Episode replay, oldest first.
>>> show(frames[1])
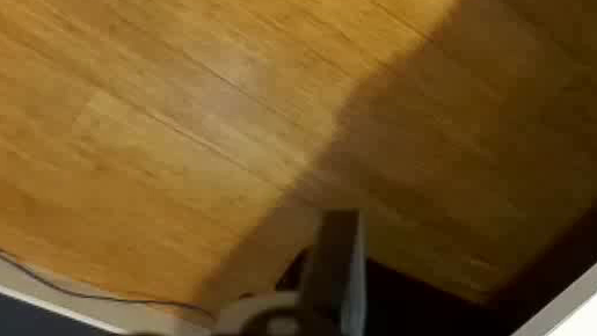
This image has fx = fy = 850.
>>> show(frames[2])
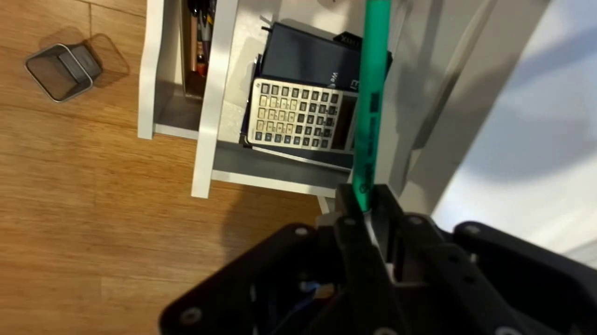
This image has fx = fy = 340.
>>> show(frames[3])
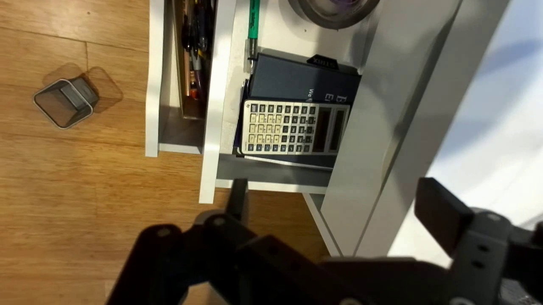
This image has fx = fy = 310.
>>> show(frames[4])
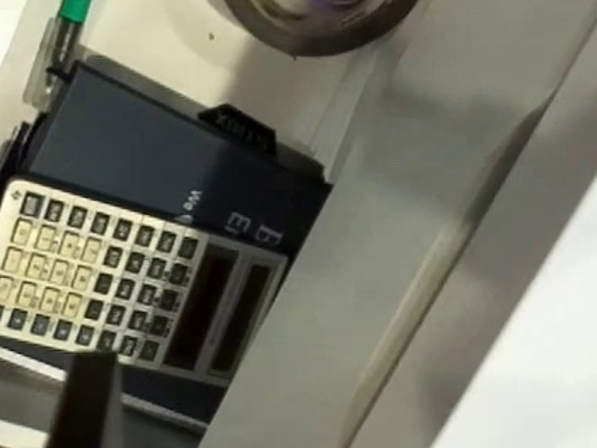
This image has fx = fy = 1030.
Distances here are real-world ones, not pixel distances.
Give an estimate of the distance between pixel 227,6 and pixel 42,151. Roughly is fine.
~0.1 m
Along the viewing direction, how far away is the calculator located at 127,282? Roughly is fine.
~0.5 m
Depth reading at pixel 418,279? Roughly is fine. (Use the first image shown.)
~1.7 m
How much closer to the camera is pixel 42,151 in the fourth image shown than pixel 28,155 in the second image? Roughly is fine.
0.5 m
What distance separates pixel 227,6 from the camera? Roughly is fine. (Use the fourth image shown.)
~0.4 m
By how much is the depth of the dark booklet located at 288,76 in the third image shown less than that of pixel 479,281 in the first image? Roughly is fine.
1.3 m
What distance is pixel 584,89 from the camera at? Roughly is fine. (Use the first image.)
~1.4 m
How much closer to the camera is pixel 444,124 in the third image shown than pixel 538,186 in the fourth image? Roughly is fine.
0.1 m
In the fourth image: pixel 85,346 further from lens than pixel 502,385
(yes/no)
Yes
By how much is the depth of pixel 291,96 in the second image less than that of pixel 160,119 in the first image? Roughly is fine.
1.2 m
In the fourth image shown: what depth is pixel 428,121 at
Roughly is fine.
~0.4 m
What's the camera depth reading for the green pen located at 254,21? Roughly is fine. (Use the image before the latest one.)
~0.4 m
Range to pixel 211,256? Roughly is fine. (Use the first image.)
~1.7 m
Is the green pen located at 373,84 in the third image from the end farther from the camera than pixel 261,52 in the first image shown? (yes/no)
No
